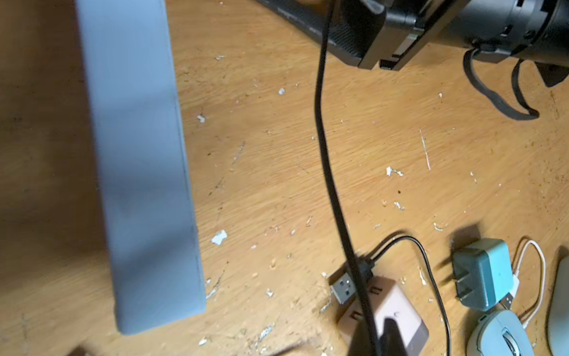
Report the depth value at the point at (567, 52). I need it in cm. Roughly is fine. Maybe 13 cm.
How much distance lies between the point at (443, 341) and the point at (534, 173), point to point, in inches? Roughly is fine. They're about 8 in apart.
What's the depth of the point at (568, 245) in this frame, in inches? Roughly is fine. Approximately 13 in.
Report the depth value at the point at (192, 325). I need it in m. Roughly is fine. I'd say 0.18 m.
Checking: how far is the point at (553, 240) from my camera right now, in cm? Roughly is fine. The camera is 32 cm from the point at (553, 240).
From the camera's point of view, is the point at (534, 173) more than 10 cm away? Yes
